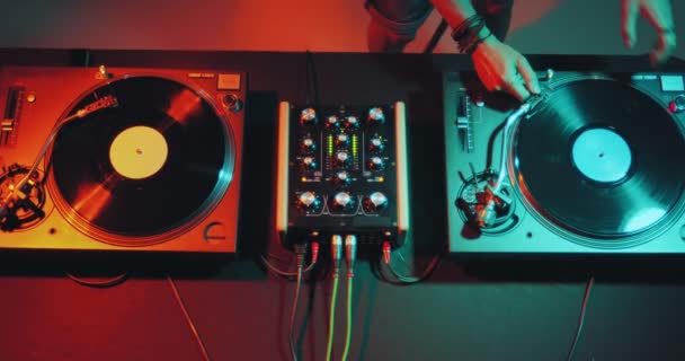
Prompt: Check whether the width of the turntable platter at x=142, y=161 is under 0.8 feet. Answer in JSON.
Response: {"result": false}

